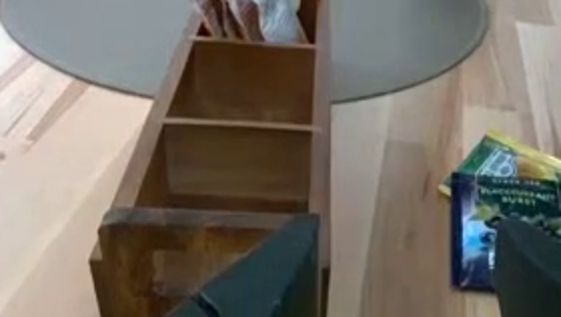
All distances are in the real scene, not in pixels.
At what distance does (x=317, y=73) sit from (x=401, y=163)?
0.072 m

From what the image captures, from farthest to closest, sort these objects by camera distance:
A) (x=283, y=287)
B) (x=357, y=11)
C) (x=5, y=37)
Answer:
(x=357, y=11) → (x=5, y=37) → (x=283, y=287)

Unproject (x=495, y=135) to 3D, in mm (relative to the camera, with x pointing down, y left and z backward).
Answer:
(-14, -130, -377)

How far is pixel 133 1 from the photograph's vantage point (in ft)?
1.698

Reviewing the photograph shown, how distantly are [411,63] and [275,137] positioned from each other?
0.191 metres

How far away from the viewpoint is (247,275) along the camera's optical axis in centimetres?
8.1

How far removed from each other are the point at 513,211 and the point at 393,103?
120 mm

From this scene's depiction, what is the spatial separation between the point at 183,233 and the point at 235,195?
0.086 metres

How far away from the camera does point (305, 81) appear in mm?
358

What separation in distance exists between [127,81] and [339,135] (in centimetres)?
14.2

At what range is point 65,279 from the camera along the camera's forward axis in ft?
0.963

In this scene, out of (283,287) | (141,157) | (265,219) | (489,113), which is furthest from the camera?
(489,113)

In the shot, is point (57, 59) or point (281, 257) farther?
point (57, 59)

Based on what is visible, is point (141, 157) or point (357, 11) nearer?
point (141, 157)

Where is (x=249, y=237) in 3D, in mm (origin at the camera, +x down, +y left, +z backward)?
(27, 10, -226)

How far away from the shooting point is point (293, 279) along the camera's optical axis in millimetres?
80

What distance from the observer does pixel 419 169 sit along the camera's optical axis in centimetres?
35.6

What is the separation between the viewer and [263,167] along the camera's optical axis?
303mm

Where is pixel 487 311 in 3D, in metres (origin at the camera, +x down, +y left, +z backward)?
(0.067, -0.091, -0.276)

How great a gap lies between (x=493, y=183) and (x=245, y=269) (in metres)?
0.279

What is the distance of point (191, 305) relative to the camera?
0.074 meters

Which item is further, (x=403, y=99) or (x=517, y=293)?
(x=403, y=99)

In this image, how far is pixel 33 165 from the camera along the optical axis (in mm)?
357
